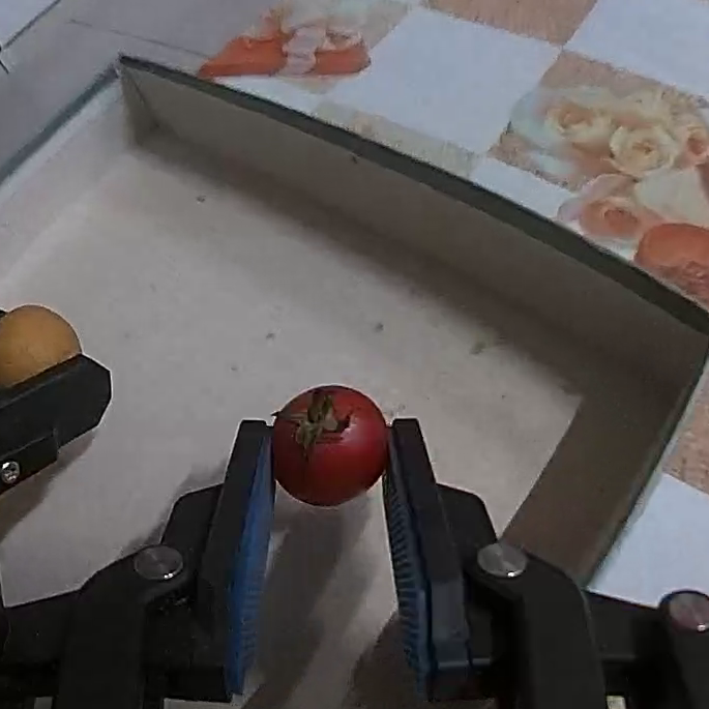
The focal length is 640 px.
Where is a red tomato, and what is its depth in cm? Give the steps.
Location: (331, 433)
Edge pixels: (330, 386), (330, 505)
Size in the image = 505 - 386 = 119 px
Actual size ≈ 2.1 cm
Distance from the camera = focal length * actual size / size in the image = 640 * 2.1 / 119 = 11.3 cm
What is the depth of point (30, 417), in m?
0.119
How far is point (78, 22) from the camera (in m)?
1.465
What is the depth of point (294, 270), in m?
0.181
